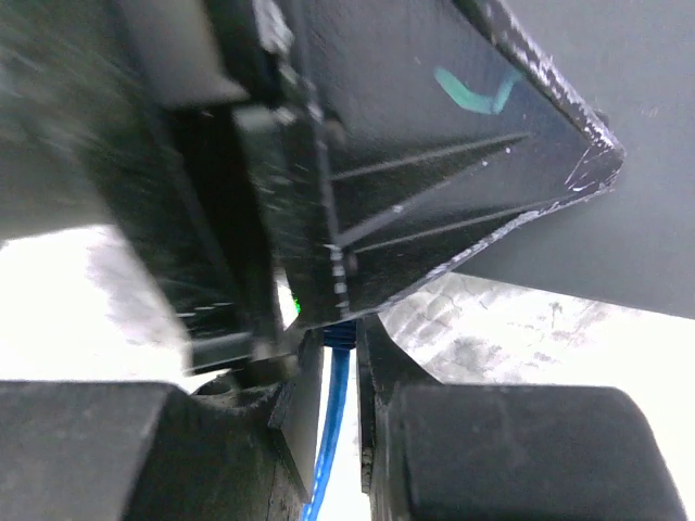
Range to the point at x=341, y=150? Round it.
=> 0.07 m
Need depth of the point at x=103, y=174 from the camera. Round it.
=> 0.04 m
Could you check which is nearer to the camera, the point at x=153, y=331 or the point at x=314, y=215?
=> The point at x=314, y=215
Which object, the point at x=374, y=119 or the point at x=89, y=270, has more distance to the camera?
=> The point at x=89, y=270
